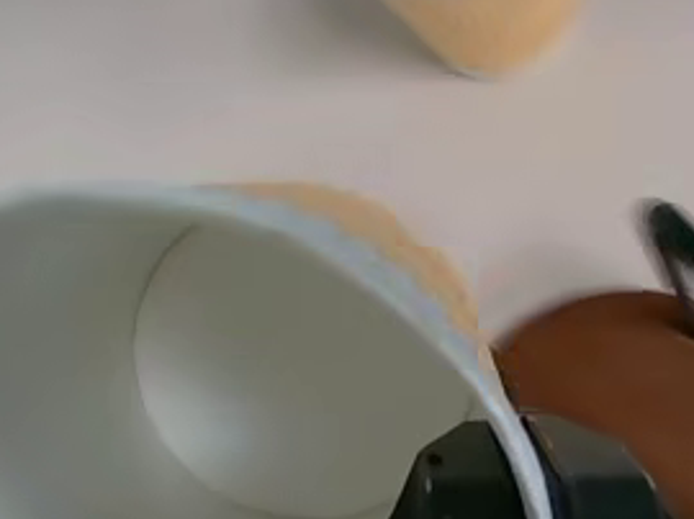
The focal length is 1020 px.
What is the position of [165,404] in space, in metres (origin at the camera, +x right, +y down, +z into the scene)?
(-0.027, 0.022, 0.150)

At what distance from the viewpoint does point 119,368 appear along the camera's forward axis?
0.473 feet

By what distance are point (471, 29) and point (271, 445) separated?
207 mm

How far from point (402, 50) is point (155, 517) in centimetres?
25.5

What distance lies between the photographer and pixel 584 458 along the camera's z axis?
77 mm

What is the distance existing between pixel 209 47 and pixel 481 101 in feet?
0.372

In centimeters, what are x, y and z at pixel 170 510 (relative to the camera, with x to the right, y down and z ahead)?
(-2.5, 3.6, 14.5)

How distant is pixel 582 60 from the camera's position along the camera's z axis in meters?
0.341

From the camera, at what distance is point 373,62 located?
37.1 cm

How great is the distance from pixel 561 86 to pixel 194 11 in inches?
5.95

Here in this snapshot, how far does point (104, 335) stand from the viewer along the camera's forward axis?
0.140 m

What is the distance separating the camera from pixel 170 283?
14.5 centimetres

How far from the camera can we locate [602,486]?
72 millimetres

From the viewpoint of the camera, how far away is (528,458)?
7.4 cm

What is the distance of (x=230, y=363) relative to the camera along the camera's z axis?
0.148m

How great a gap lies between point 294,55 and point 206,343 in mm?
253

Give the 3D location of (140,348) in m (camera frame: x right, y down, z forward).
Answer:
(-0.030, 0.013, 0.150)
